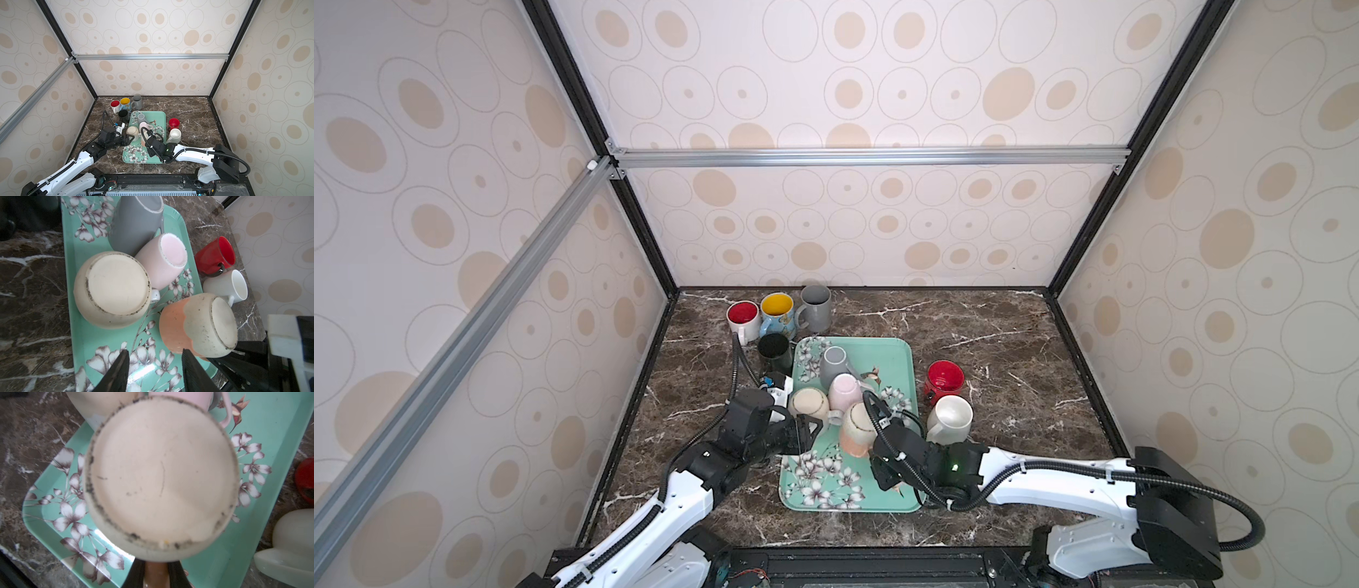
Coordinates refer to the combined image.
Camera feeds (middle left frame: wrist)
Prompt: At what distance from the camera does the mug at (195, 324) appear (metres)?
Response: 0.145

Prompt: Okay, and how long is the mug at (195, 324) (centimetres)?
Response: 11.8

